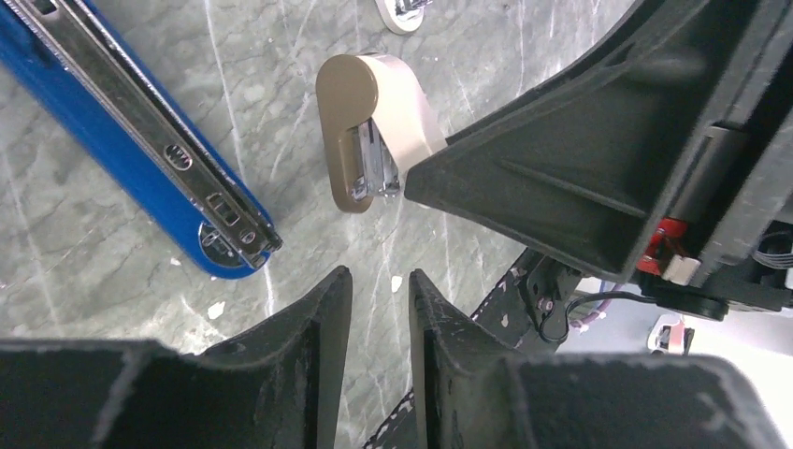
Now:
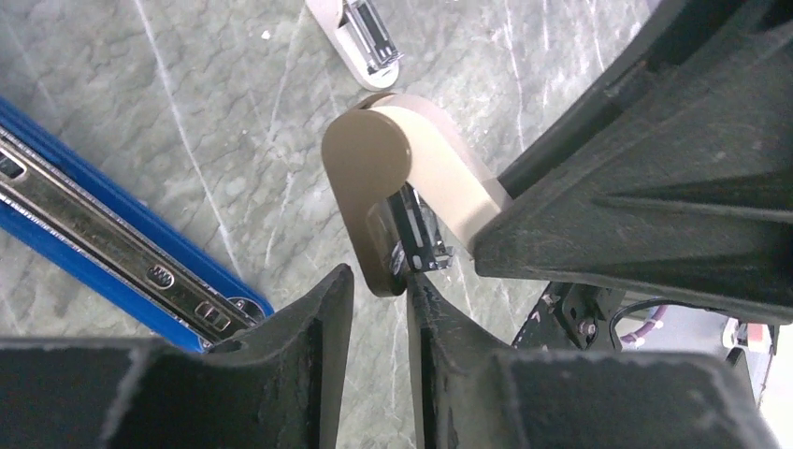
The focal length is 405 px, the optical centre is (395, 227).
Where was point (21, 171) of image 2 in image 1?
[54, 9]
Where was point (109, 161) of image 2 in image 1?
[133, 32]
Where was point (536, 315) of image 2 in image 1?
[503, 285]
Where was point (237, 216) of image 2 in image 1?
[251, 123]
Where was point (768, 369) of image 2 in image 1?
hidden
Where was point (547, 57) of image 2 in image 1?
[550, 45]
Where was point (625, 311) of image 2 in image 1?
[582, 299]
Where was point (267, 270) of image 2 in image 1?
[271, 185]
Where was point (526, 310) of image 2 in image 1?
[496, 278]
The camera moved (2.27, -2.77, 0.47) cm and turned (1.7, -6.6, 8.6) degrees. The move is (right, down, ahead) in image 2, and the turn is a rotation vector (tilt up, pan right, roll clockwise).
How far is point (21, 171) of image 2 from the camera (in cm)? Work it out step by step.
Same point in image 1: (54, 9)
Lens distortion: small
Corrected for the turn = (54, 9) rotated by (-1.7, 6.6, -8.6) degrees = (106, 87)
Disparity in x = 106 - 21 = 85 px
Pixels from centre = 106 - 395 = -289 px
Depth = (focal length * move right - pixels from centre * move ahead) / disparity = (405 * 2.27 - (-289) * 0.47) / 85 = (919.35 - (-135.83)) / 85 = 1055.18 / 85 = 12.4 cm
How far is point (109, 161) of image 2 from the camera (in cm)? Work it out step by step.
Same point in image 1: (133, 32)
Lens distortion: small
Corrected for the turn = (133, 32) rotated by (-1.7, 6.6, -8.6) degrees = (175, 93)
Disparity in y = 93 - 161 = -68 px
Pixels from centre = 93 - 227 = -134 px
Depth = (focal length * move down - pixels from centre * move ahead) / disparity = (405 * (-2.77) - (-134) * 0.47) / (-68) = (-1121.85 - (-62.98)) / (-68) = -1058.87 / (-68) = 15.6 cm
